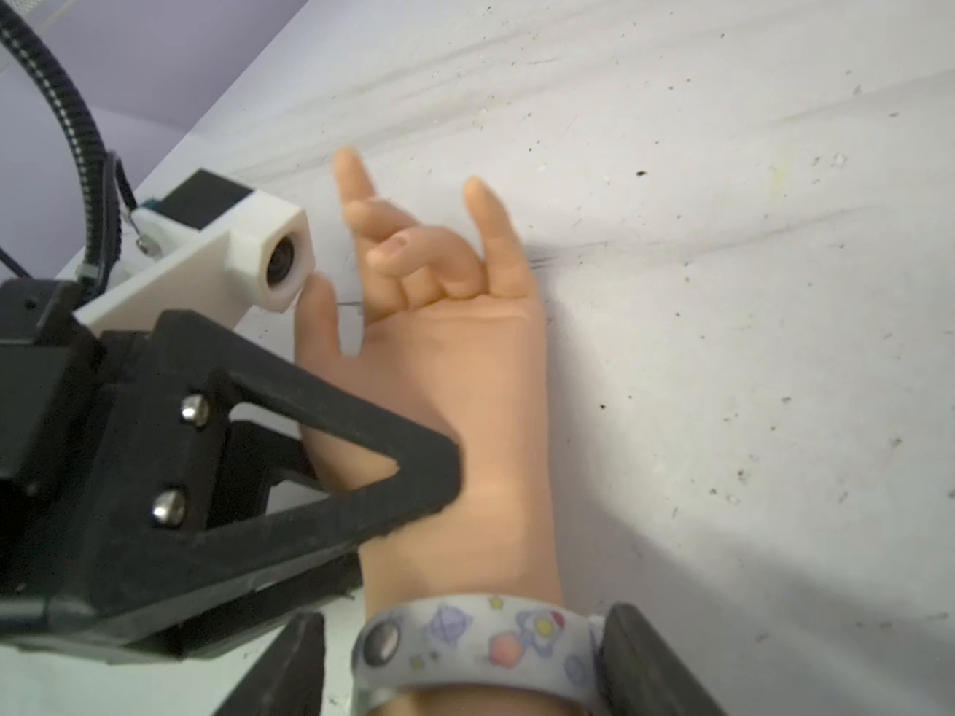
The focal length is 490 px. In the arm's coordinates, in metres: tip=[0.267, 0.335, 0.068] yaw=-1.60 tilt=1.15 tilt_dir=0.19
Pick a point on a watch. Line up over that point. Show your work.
Watch: at (478, 650)
Spot straight below the gripper: (474, 642)
Error right in the image ≈ 0.000 m
Error up in the image ≈ -0.001 m
Image right, in the arm's axes = (cos(yaw), sin(yaw)) = (cos(-1.60), sin(-1.60)) = (-0.029, -1.000)
Image up, in the arm's axes = (-sin(yaw), cos(yaw)) = (1.000, -0.029)
Move = error right × image right + error up × image up = 0.000 × (-0.029, -1.000) + (-0.001) × (1.000, -0.029) = (-0.001, 0.000) m
Goal = tip + move = (0.267, 0.335) + (-0.001, 0.000) = (0.266, 0.335) m
Length of the move = √((-0.001)² + 0.000²) = 0.001 m
Lined up to begin with (within 0.02 m)? 0.001 < 0.02, so yes
